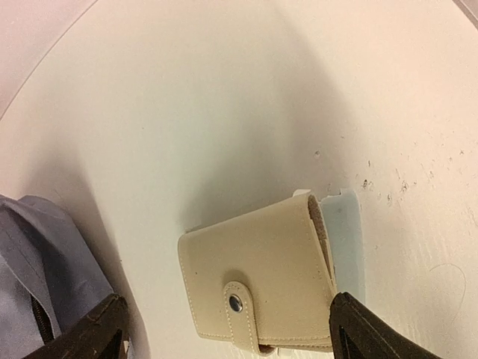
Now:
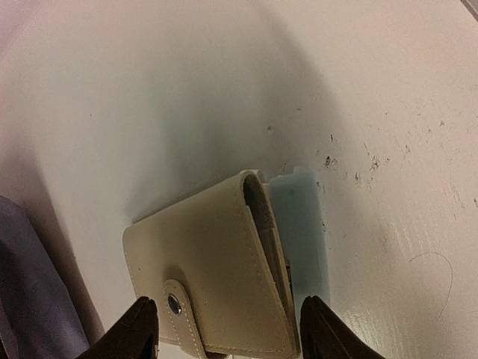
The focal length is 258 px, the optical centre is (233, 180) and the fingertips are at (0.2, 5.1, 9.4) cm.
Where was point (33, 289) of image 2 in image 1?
[79, 289]
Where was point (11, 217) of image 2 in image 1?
[59, 220]
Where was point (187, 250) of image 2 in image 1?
[253, 257]
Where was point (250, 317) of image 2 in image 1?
[308, 311]
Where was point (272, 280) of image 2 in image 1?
[329, 280]
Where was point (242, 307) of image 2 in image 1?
[301, 303]
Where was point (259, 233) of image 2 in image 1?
[320, 242]
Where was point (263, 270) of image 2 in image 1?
[323, 270]
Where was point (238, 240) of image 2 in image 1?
[302, 247]
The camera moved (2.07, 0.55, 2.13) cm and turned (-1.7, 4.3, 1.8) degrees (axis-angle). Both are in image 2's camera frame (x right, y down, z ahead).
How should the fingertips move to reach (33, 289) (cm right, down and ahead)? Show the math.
Match in image 1: (79, 289)
Lens distortion: too large to triangulate
Estimated depth ≈ 14.5 cm
Right of the camera ≈ -15.5 cm
Down from the camera ≈ 8.4 cm
Offset = (right, down, depth) - fingertips = (-15.5, 8.4, 14.5) - (0.2, 5.1, 9.4) = (-15.7, 3.3, 5.1) cm
Between the fingers? no
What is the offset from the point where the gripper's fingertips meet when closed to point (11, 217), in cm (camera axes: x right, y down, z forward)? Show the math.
Match in image 1: (59, 220)
Lens distortion: too large to triangulate
Estimated depth ≈ 16.9 cm
Right of the camera ≈ -19.8 cm
Down from the camera ≈ 3.3 cm
Offset = (right, down, depth) - fingertips = (-19.8, 3.3, 16.9) - (0.2, 5.1, 9.4) = (-20.0, -1.8, 7.5) cm
Between the fingers? no
